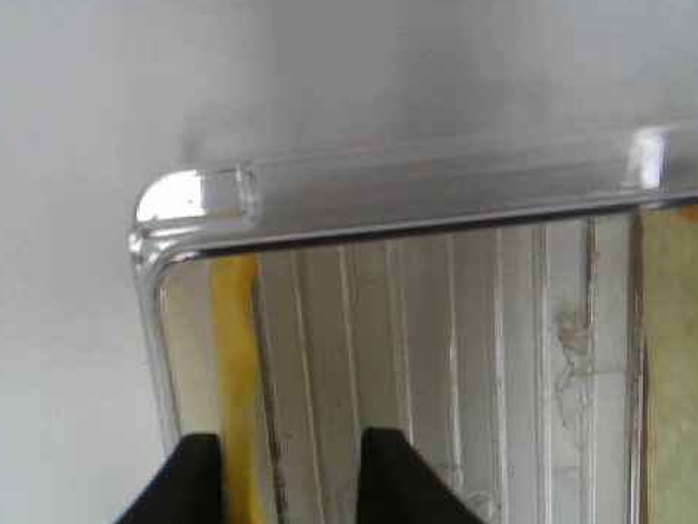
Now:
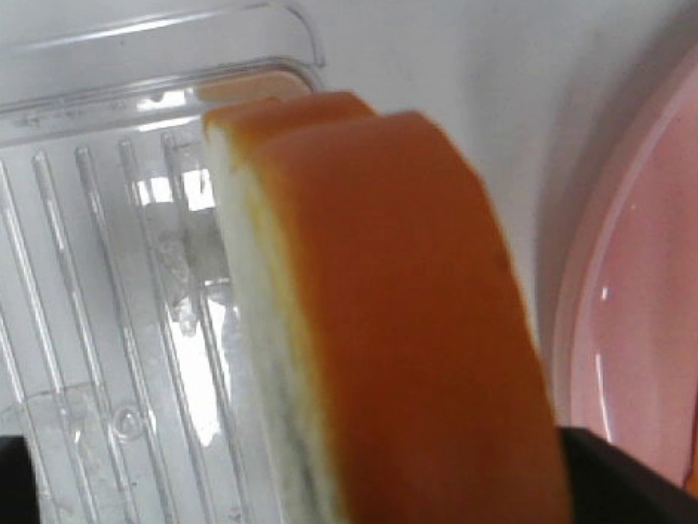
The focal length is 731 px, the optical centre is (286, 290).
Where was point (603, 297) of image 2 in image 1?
out of view
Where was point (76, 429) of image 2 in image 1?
hidden
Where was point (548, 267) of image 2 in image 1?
out of view
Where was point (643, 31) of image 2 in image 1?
out of view
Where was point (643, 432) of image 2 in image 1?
out of view
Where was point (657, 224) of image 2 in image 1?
out of view
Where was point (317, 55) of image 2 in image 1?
out of view
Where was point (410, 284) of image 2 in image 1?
out of view
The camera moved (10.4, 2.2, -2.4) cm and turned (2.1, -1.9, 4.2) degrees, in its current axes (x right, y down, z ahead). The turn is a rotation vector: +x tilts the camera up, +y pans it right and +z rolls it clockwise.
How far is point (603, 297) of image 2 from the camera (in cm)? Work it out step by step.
In image 1: out of view, so can't triangulate
Estimated depth ≈ 19.1 cm
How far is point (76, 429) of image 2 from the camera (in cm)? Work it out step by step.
In image 1: hidden, so can't triangulate
Estimated depth ≈ 20.8 cm
